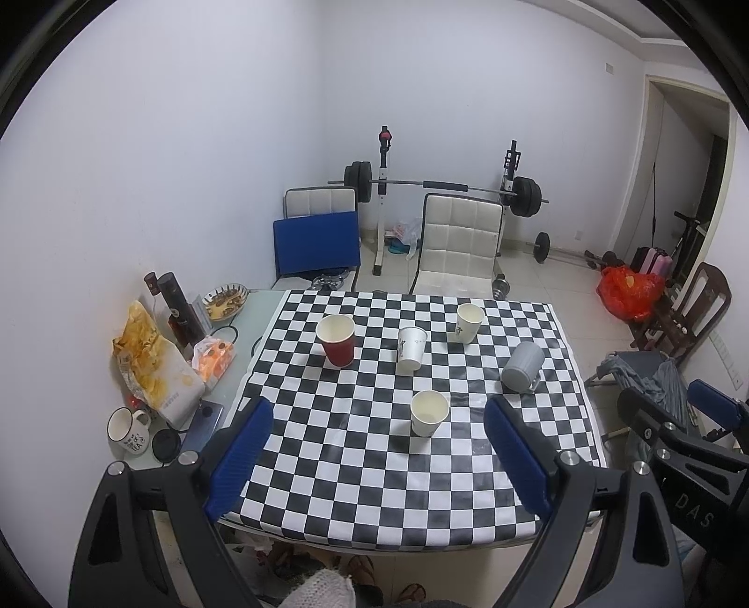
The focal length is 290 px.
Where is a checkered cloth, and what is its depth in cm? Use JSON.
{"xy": [365, 487], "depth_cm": 48.7}
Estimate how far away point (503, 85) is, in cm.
159.7
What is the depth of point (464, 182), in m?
2.247
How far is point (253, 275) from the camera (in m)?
1.249
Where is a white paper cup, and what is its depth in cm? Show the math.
Pixel: (412, 349)
Edge pixels: (410, 375), (412, 327)
Span in pixels = sqrt((412 - 410)^2 + (375 - 327)^2) = 48 px
Physical span ≈ 11.8 cm
Distance from the camera = focal length * physical span / span in pixels = 290 * 11.8 / 48 = 71.3 cm
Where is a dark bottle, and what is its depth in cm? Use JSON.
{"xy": [180, 309], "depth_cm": 61.3}
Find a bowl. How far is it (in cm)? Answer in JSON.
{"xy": [226, 300], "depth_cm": 87.9}
